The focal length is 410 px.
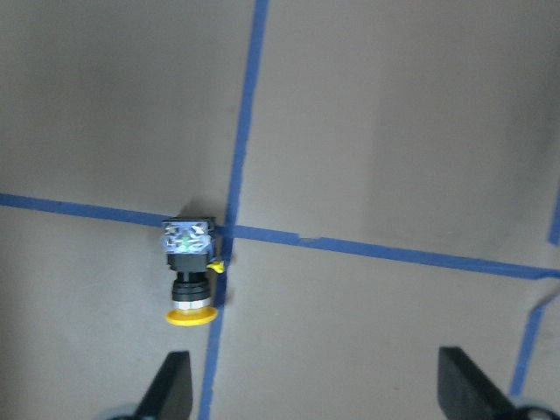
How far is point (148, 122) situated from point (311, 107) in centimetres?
12.4

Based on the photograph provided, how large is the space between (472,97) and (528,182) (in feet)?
0.247

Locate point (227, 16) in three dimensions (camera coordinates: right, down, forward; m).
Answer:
(-0.039, -0.143, 0.297)

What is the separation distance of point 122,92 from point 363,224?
208 millimetres

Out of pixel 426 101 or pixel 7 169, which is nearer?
pixel 426 101

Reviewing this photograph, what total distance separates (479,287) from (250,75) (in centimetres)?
23.5

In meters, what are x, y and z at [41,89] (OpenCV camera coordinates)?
(-0.185, -0.094, 0.312)

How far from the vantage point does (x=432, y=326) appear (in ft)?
1.030

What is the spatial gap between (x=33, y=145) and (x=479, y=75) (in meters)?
0.340

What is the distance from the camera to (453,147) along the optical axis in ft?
0.978

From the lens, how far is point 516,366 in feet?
1.028

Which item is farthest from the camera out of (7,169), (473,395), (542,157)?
(7,169)

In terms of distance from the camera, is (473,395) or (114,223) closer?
(473,395)

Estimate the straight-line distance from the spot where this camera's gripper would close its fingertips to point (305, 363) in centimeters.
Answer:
17.5

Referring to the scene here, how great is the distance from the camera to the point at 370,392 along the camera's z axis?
1.059 ft

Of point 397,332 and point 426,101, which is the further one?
point 397,332

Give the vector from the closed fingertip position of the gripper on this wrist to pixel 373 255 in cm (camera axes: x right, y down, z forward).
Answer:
(5.8, -2.4, 15.0)

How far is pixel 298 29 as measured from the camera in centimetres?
29.5

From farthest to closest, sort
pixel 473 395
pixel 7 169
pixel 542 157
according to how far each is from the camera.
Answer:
1. pixel 7 169
2. pixel 542 157
3. pixel 473 395

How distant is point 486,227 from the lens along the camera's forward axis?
303 millimetres

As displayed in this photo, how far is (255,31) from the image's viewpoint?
0.975ft

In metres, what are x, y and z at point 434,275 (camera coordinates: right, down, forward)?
(0.117, 0.049, 0.309)

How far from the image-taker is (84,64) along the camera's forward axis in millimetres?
308

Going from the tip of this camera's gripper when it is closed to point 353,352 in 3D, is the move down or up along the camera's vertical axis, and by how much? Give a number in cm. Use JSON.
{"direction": "down", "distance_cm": 5.3}

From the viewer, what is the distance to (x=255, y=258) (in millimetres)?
317

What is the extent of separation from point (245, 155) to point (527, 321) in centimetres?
25.0

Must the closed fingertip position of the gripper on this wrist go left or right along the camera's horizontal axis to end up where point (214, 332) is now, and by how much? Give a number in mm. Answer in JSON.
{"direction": "left", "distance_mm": 65}
